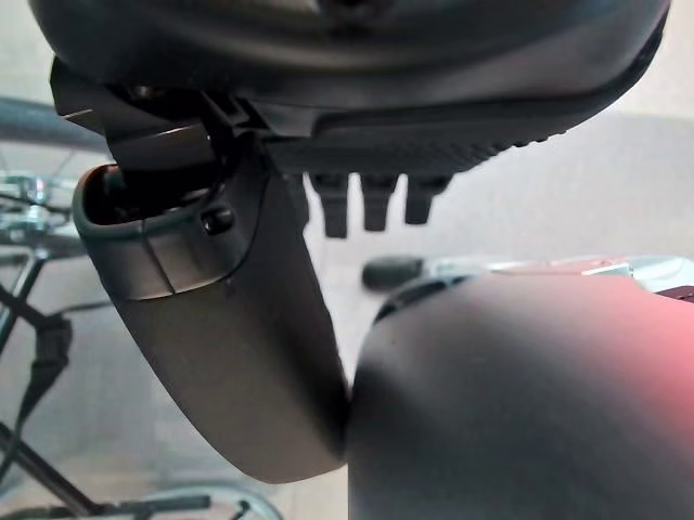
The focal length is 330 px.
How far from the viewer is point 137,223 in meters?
0.05

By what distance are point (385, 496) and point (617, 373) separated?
0.06 m

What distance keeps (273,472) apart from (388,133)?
0.319ft

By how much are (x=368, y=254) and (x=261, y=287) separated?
504mm

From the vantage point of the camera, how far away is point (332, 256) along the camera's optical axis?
57.3cm

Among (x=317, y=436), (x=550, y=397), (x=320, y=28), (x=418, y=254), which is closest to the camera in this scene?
(x=320, y=28)

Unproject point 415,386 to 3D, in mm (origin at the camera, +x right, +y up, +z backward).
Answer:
(18, -30, -85)

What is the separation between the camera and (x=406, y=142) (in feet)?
0.22

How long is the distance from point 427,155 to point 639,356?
6.0 cm

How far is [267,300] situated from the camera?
0.06 m

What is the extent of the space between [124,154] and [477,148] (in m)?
0.07

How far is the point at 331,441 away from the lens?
0.309 feet

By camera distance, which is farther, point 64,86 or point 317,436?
point 317,436

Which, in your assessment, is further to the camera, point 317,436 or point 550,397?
point 317,436

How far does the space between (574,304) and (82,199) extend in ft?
0.36

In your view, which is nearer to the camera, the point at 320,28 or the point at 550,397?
the point at 320,28

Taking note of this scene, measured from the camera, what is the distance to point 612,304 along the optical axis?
0.268ft

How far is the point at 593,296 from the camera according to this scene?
86 millimetres

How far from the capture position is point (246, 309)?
0.06 m

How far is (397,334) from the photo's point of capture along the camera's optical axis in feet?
0.34

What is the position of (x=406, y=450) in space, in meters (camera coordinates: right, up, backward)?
(0.014, -0.041, -0.075)

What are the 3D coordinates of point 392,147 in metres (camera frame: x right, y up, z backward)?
(0.010, 0.026, -0.069)

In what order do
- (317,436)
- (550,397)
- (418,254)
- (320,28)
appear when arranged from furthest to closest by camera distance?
(418,254)
(317,436)
(550,397)
(320,28)
